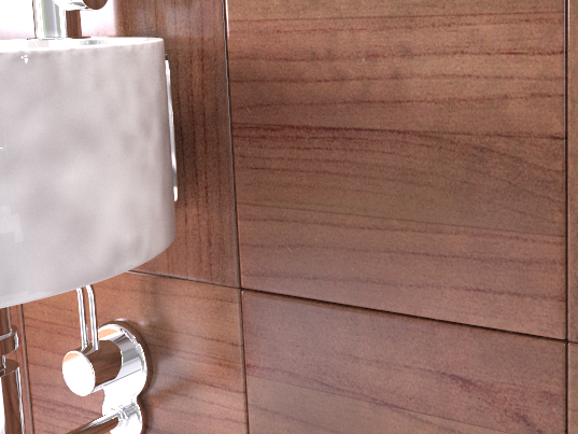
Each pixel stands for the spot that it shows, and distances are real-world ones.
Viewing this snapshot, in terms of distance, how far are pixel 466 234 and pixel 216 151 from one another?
26 cm

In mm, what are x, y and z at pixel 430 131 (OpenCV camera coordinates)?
(110, -67, 740)

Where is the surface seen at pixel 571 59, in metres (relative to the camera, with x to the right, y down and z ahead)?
(0.20, -0.11, 0.66)

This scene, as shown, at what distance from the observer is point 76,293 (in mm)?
1036

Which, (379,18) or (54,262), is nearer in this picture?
(54,262)

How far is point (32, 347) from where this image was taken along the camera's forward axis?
3.60ft

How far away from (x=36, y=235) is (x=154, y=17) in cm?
31

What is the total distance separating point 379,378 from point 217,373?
0.18m

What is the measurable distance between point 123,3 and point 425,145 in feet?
1.13

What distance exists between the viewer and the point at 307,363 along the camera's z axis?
0.86m

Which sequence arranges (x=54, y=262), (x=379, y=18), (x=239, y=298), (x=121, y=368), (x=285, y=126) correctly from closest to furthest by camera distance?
(x=54, y=262)
(x=379, y=18)
(x=285, y=126)
(x=239, y=298)
(x=121, y=368)

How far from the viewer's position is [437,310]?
2.52 feet

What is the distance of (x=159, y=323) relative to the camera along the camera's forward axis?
0.97 metres

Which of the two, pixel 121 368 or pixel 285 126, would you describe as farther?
pixel 121 368

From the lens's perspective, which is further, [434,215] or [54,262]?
[434,215]

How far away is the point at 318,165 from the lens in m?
0.81

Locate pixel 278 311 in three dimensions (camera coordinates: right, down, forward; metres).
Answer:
(-0.01, 0.08, 0.87)

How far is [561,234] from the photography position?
690 millimetres

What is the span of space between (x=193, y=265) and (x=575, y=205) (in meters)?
0.39

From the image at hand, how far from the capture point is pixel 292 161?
2.72 feet

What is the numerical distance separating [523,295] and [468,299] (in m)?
0.05

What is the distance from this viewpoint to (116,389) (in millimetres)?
1008

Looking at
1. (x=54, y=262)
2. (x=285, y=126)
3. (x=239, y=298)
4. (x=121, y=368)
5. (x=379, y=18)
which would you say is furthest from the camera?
(x=121, y=368)
